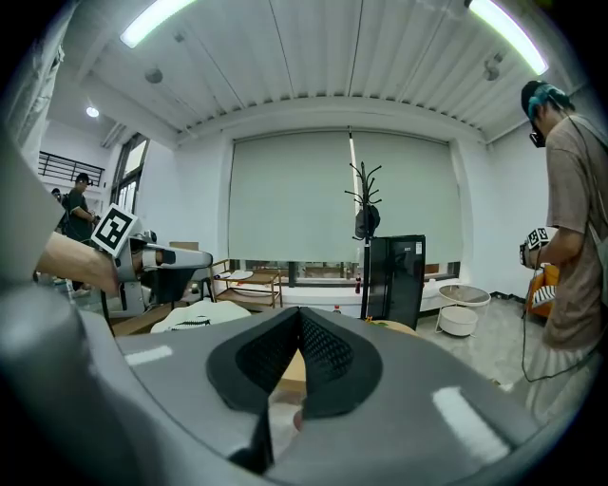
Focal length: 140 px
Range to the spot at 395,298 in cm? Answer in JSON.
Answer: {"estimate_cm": 103}
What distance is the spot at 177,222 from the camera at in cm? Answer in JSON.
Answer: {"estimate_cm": 173}
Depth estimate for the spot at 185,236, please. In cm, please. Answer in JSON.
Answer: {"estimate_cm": 170}
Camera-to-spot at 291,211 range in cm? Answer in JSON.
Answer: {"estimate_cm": 172}
